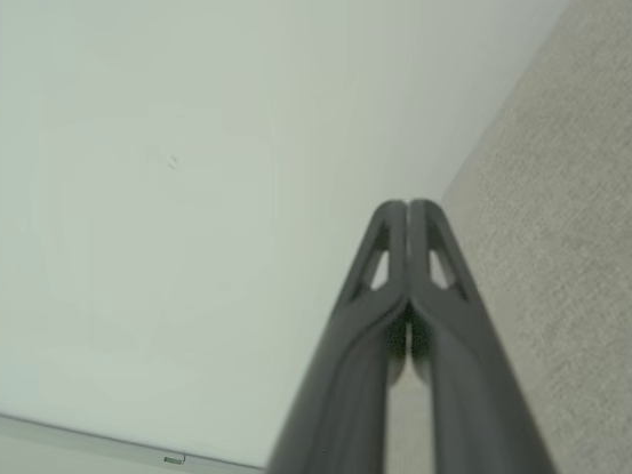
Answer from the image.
Question: Determine whether pixel (266, 215) or pixel (614, 463) is closer to the camera.
Answer: pixel (614, 463)

Question: Can you tell if pixel (588, 291) is more than 10 centimetres away from the camera? (yes/no)
Answer: Yes.

Question: What is the range offset of pixel (24, 353) behind pixel (162, 239)? Use centimetres. Just the number.
Answer: 17

Question: Are the camera and pixel (370, 151) separated by more than 33 centimetres? (yes/no)
Answer: Yes.

